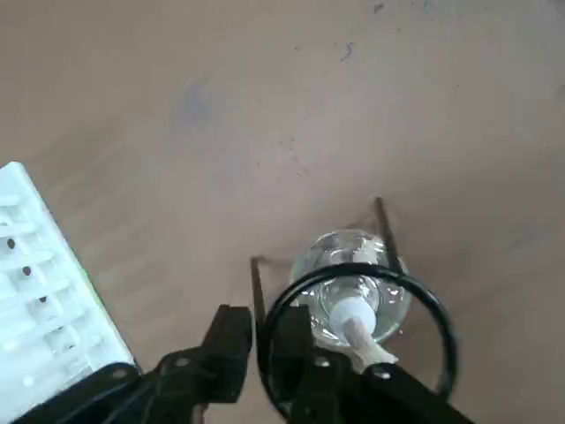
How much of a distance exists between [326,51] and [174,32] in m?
0.121

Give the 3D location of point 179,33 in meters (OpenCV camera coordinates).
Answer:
(-0.083, -0.143, 0.266)

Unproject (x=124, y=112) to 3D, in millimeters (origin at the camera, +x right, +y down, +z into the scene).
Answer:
(-133, -85, 280)

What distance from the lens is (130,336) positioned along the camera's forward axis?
298 millimetres

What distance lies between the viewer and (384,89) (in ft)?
0.809

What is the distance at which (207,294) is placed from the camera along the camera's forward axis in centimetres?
28.3

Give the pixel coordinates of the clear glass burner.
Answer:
[365, 295]

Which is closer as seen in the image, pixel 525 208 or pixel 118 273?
pixel 525 208

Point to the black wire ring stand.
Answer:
[439,319]

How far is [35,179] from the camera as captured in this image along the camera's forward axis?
298 millimetres

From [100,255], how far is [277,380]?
24.4cm

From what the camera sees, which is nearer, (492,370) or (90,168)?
(492,370)

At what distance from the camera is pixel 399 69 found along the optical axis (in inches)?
9.60

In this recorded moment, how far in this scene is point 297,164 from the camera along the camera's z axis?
26.2 cm

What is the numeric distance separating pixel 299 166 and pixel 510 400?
0.237 m

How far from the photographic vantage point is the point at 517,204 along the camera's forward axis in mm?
240

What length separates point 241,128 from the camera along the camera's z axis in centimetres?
26.6

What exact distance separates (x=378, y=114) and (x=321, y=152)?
49 mm

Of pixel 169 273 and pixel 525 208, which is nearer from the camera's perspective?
pixel 525 208
